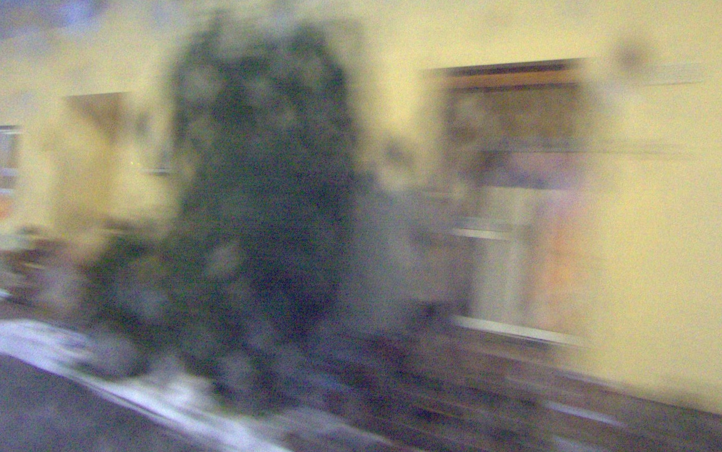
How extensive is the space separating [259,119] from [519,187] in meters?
3.30

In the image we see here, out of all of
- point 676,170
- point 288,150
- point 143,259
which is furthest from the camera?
point 143,259

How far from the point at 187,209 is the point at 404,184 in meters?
2.16

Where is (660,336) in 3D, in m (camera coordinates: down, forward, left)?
(0.79, 3.92, -2.23)

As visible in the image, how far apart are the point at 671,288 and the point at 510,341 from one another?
190 centimetres

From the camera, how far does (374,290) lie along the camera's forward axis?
5.05 m

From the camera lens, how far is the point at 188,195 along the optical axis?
12.0 feet

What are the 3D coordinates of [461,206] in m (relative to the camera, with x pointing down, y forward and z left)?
(-0.21, 5.88, -1.13)

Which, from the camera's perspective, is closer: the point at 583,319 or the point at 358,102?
the point at 358,102

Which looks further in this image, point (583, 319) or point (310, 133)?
point (583, 319)

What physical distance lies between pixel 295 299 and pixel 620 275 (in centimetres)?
251

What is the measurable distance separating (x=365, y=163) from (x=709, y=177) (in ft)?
8.21

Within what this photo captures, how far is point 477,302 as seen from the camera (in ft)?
19.2

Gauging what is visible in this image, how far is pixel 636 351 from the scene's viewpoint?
13.1ft

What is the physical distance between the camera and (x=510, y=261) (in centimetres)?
575

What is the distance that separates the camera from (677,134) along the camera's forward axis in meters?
3.99

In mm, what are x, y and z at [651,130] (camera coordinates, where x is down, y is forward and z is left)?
(-696, 4075, -2213)

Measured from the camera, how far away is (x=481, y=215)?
5988mm

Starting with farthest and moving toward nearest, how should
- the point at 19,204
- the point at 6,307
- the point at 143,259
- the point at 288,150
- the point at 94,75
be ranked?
1. the point at 19,204
2. the point at 94,75
3. the point at 6,307
4. the point at 143,259
5. the point at 288,150

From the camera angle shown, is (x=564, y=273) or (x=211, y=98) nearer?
(x=211, y=98)

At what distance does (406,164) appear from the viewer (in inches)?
197

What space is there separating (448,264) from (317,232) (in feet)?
8.35

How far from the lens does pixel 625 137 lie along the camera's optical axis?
416cm
